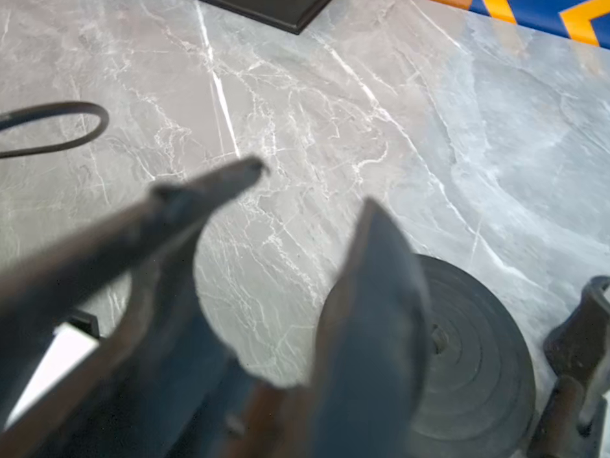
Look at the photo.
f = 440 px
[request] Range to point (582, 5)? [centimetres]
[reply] 47.7cm
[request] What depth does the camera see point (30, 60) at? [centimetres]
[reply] 37.3cm
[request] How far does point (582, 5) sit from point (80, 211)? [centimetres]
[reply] 52.1cm
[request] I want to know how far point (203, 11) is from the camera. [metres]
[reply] 0.442m
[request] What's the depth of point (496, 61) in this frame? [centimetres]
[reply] 43.3cm
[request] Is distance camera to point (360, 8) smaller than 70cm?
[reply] Yes
